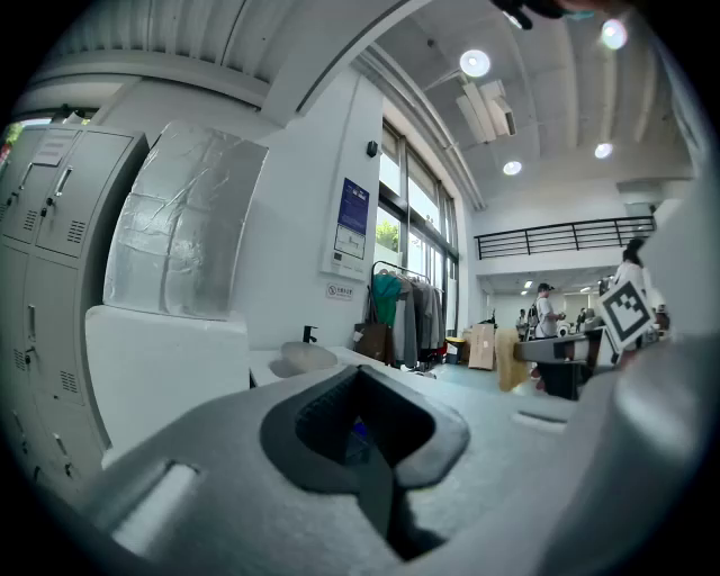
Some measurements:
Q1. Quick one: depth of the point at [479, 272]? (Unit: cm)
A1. 486.4 centimetres

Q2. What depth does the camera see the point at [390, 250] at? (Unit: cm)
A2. 233.6 centimetres

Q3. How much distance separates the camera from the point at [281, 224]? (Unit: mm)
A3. 996 millimetres

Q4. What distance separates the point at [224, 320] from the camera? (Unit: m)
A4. 0.455 metres

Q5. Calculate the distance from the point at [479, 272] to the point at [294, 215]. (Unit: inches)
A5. 227.9 inches

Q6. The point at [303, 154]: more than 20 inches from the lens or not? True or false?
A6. True

